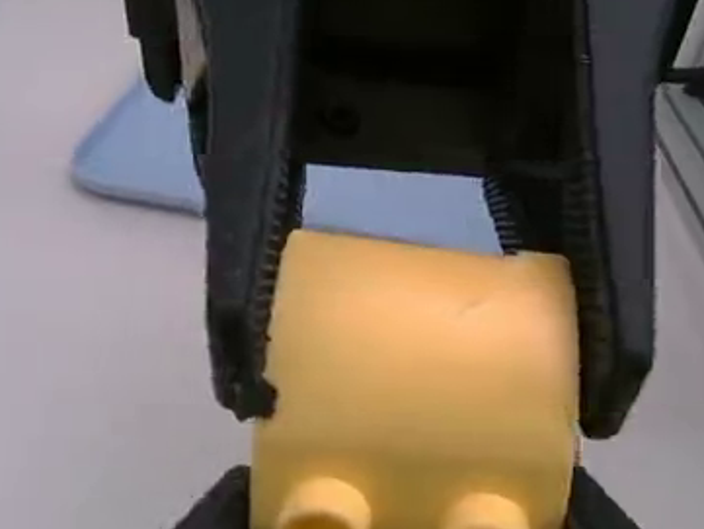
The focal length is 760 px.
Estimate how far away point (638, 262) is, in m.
0.075
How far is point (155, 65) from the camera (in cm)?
14.7
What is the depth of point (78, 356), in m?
0.401
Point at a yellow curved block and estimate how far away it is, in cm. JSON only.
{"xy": [416, 446], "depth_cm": 7.4}
